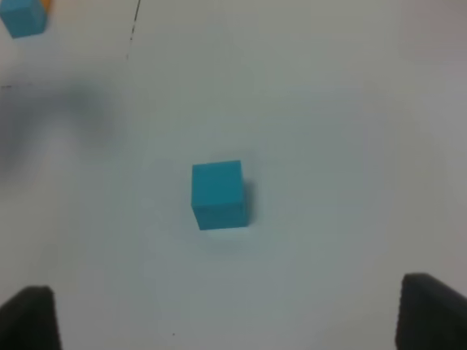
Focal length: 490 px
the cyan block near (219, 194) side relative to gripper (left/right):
Right
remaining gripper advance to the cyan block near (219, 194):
25.2cm
